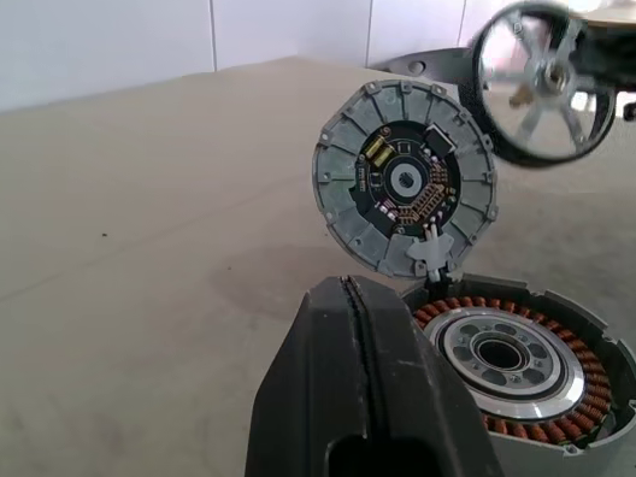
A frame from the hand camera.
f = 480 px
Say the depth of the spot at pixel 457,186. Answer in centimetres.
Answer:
about 22.0 centimetres
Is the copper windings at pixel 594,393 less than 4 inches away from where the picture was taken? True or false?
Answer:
false
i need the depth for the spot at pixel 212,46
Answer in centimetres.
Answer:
about 68.9 centimetres
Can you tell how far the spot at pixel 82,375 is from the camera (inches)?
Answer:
about 7.5 inches
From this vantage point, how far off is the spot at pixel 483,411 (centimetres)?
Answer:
about 15.9 centimetres
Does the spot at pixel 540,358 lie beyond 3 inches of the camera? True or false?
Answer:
true
